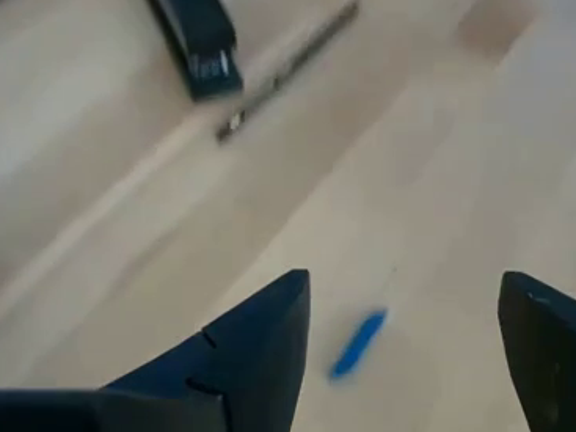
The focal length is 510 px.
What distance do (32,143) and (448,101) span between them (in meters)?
0.28

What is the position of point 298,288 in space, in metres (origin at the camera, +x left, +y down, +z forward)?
(-0.002, 0.013, 0.095)

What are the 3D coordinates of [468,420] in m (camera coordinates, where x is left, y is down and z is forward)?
(-0.111, 0.126, 0.300)

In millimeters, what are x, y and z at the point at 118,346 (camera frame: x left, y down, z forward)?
(91, 72, 296)

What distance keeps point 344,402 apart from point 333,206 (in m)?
0.12

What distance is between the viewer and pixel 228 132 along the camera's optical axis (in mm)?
347

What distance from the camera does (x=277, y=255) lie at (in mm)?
323

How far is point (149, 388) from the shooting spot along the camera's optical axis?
6.4 centimetres

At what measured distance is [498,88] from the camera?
38.7 cm

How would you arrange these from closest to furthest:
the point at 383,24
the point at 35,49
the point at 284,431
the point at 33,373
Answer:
the point at 284,431 → the point at 33,373 → the point at 35,49 → the point at 383,24

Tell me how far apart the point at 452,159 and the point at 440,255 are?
75 millimetres

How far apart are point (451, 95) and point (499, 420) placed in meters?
0.23

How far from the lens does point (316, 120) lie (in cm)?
35.8

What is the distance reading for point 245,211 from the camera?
1.083 ft

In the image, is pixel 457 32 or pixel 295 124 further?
pixel 457 32

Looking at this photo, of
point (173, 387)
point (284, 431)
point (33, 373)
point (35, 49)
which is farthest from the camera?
point (35, 49)

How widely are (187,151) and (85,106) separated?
0.07 meters

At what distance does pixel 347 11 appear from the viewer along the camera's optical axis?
0.39 m

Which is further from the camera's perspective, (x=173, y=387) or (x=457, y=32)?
(x=457, y=32)

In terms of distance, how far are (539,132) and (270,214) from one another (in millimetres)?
223

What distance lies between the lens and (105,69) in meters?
0.35

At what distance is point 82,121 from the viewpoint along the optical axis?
338 mm

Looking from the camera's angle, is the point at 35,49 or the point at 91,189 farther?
the point at 35,49
